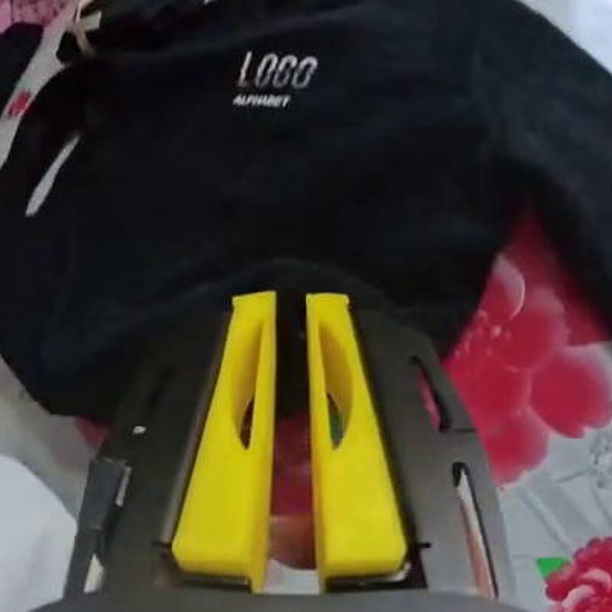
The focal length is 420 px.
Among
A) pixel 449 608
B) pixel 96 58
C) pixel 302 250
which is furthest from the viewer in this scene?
pixel 96 58

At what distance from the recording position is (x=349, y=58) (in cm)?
38.5

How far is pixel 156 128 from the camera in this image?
446 mm

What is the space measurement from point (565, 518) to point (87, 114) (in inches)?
25.98

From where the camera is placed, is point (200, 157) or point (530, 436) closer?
point (530, 436)

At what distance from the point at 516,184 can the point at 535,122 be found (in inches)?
2.56

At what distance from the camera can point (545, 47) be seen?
0.324 m

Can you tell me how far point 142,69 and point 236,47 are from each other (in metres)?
0.125

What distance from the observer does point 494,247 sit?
0.290 metres

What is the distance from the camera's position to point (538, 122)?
11.88 inches

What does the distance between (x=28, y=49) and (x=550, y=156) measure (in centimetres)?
103.4

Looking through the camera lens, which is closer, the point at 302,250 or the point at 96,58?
the point at 302,250

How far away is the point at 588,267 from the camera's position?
10.25 inches

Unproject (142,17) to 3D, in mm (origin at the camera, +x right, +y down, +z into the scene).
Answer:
(-229, -418, 504)

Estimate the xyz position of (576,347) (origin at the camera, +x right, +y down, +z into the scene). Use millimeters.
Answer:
(182, 28, 256)

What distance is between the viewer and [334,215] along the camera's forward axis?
33.5 centimetres

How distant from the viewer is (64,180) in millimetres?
486

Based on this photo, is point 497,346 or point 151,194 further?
point 151,194

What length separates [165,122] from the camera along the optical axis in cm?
44.3

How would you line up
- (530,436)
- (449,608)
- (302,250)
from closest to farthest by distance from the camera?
(449,608)
(530,436)
(302,250)

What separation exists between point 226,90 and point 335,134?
0.499 ft

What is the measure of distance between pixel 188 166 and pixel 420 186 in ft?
0.762

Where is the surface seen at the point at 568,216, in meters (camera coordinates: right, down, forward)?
(0.188, -0.062, 0.269)
